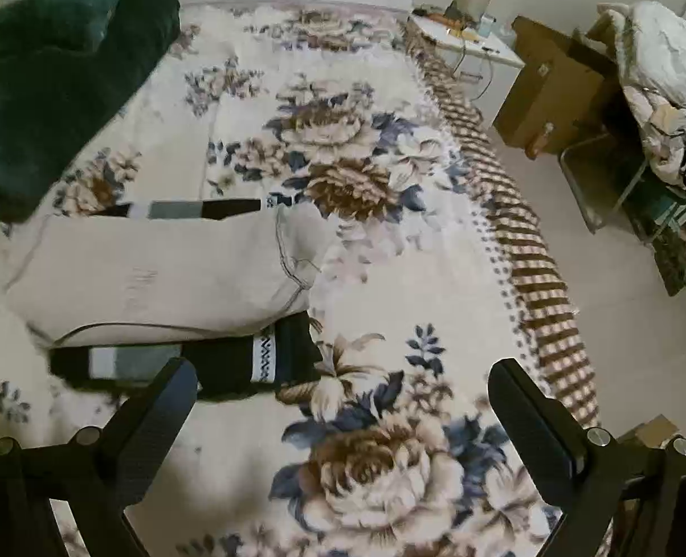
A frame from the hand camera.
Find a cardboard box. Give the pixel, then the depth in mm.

column 550, row 84, 1080 millimeters

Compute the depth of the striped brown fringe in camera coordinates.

541 millimeters

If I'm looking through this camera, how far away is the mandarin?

not in the image

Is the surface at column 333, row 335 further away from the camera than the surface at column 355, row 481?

yes

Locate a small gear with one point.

small gear not found

